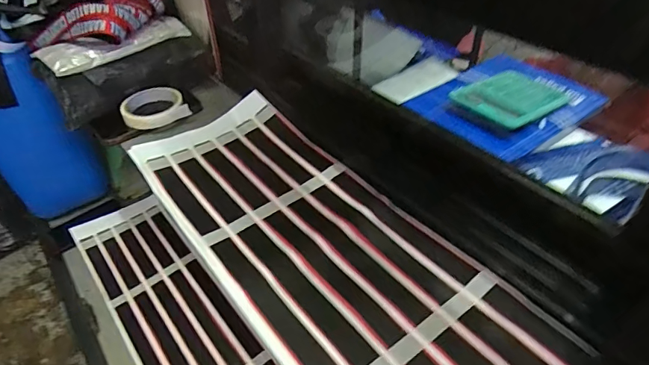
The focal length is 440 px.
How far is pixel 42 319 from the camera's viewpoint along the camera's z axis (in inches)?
66.78

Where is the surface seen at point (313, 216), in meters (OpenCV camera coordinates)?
(-0.014, 0.042, 0.536)

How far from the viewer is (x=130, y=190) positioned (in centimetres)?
98.2

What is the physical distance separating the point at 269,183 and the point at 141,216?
492 millimetres

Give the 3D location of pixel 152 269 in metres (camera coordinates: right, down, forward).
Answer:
(-0.333, 0.169, 0.841)

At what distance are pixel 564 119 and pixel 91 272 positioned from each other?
2.793 feet

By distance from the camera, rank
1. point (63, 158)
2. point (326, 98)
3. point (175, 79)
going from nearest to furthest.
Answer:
point (326, 98) < point (175, 79) < point (63, 158)

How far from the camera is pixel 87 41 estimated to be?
0.682 meters

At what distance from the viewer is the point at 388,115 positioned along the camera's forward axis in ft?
1.741

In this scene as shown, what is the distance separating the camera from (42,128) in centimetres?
83.2

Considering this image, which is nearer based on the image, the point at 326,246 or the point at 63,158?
the point at 326,246

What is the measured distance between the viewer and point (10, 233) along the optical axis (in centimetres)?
191.4

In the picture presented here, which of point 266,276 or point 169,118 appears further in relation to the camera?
point 169,118

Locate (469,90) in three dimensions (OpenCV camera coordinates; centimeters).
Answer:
(19.6, -12.5, 59.9)

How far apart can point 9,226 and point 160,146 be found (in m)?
1.743

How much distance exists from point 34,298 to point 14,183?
1132 mm

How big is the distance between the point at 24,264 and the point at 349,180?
1.957 metres

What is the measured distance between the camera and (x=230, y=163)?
2.028ft

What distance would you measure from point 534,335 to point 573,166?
237 mm

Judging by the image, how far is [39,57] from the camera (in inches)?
27.45

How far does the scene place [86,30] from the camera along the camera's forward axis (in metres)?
0.658

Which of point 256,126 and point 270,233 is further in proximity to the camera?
point 256,126

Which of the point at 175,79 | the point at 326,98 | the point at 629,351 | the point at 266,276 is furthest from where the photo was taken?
the point at 175,79
